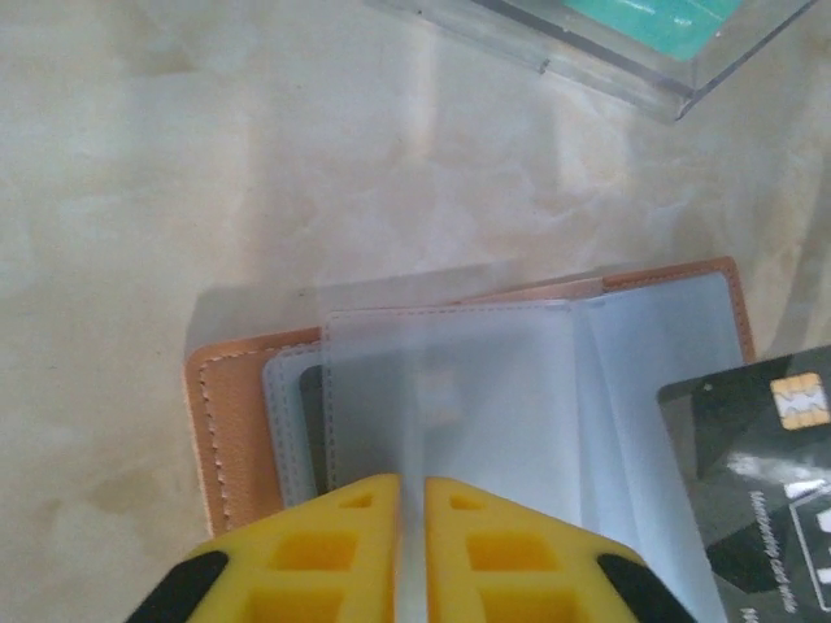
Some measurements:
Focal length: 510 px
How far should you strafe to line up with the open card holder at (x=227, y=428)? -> Around 3.3 cm to the left.
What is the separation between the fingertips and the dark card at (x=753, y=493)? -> The gap is 7.8 cm.
